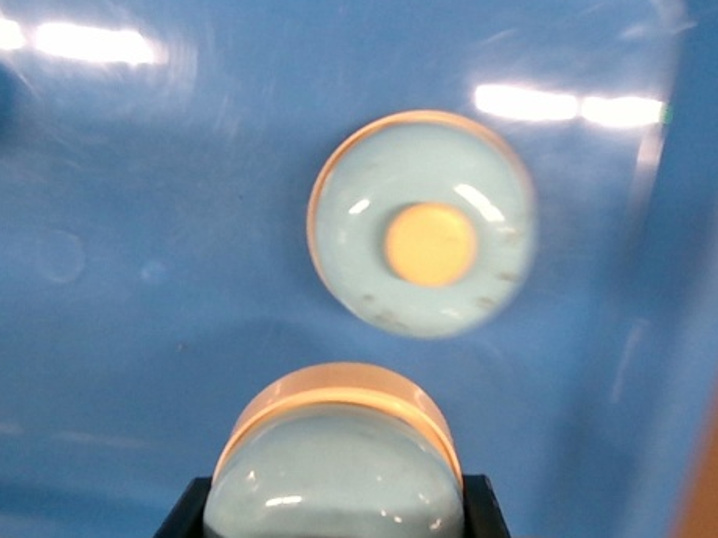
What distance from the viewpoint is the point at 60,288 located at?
7.66 inches

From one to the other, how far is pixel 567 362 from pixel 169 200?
13.6 cm

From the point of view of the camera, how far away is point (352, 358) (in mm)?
196

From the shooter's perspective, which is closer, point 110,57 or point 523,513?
point 110,57

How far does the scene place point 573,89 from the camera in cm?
17.6

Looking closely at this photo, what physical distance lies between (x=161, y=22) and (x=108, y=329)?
96mm

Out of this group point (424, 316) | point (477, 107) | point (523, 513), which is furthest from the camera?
point (523, 513)

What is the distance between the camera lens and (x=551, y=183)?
0.597 feet

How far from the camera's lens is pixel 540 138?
179 mm

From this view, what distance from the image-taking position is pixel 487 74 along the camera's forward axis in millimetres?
176

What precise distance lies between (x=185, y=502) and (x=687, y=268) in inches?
5.66

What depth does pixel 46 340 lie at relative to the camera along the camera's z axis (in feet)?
0.651

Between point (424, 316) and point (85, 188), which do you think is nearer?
point (424, 316)

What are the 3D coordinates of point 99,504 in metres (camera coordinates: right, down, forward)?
(-0.090, 0.082, 0.211)

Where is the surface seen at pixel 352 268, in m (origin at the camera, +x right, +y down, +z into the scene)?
(-0.001, 0.000, 0.154)

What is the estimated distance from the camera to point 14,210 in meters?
0.189

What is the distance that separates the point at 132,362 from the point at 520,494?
138 millimetres

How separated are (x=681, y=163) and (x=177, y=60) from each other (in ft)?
0.486

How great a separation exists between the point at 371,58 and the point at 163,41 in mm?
60

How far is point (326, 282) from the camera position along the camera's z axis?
0.165 m

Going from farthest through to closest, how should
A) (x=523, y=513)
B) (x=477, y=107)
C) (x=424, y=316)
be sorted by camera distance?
1. (x=523, y=513)
2. (x=477, y=107)
3. (x=424, y=316)

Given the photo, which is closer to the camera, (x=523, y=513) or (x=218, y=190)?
(x=218, y=190)

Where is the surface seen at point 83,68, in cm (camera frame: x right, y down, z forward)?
(-8.0, -5.9, 18.0)
